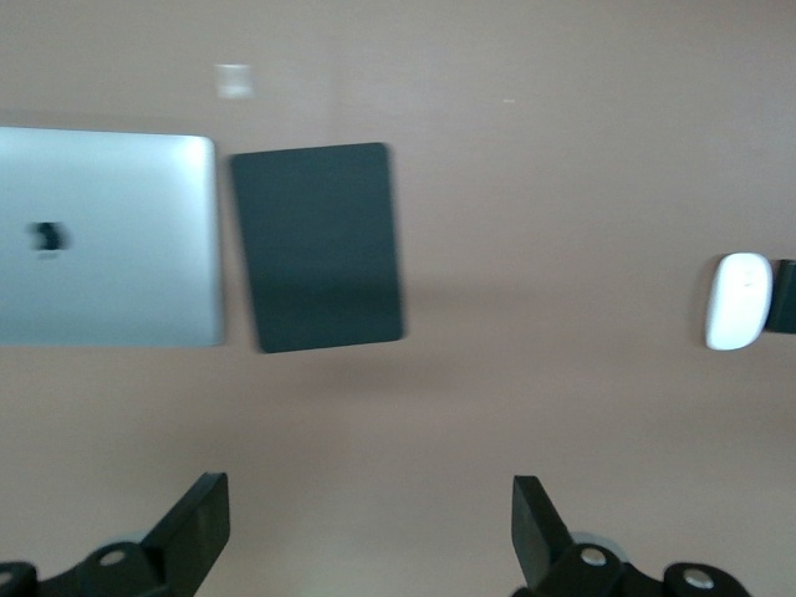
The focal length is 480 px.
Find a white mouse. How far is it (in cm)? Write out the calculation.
Pixel: (739, 304)
Endpoints: (731, 348), (747, 253)
Apparent size = sqrt((747 - 731)^2 + (348 - 253)^2) = 96 px
True size ≈ 11.1 cm
Depth = focal length * true size / apparent size = 480 * 11.1 / 96 = 55.5 cm
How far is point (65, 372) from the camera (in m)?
0.508
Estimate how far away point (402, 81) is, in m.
0.467
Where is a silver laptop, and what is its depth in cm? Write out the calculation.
Pixel: (108, 217)
Endpoints: (111, 132), (111, 343)
Apparent size = 343 - 132 = 211 px
True size ≈ 21.0 cm
Depth = focal length * true size / apparent size = 480 * 21.0 / 211 = 47.8 cm
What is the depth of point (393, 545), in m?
0.593
